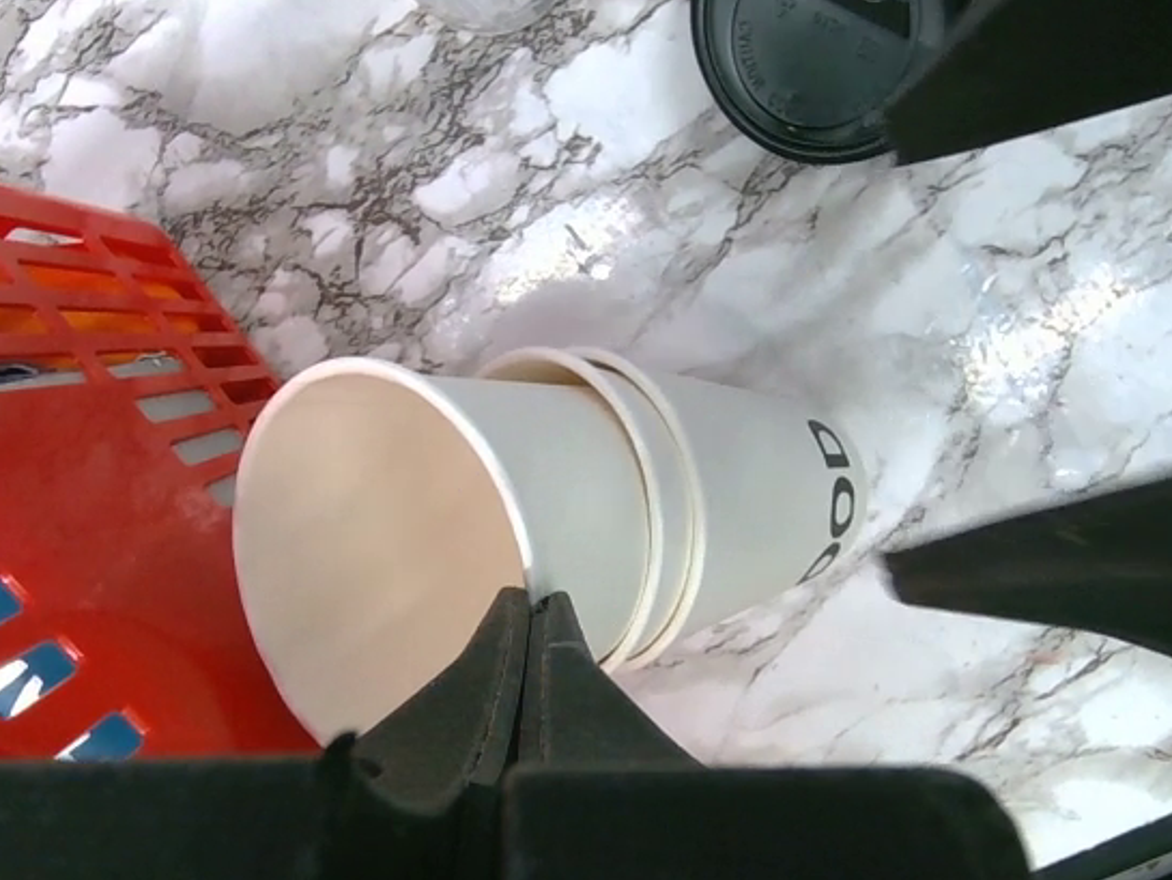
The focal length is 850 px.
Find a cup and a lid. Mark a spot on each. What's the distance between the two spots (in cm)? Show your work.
Cup: at (401, 493), depth ≈ 20.4 cm
Lid: at (807, 52), depth ≈ 27.1 cm
Offset in the image plane ≈ 18.5 cm
Depth offset = 27.1 − 20.4 = 6.7 cm
Straight-line distance = √(offset in the image plane² + depth offset²) = √(18.5² + 6.7²) = 19.7 cm
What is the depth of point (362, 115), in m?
0.303
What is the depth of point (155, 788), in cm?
3.4
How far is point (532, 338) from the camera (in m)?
0.320
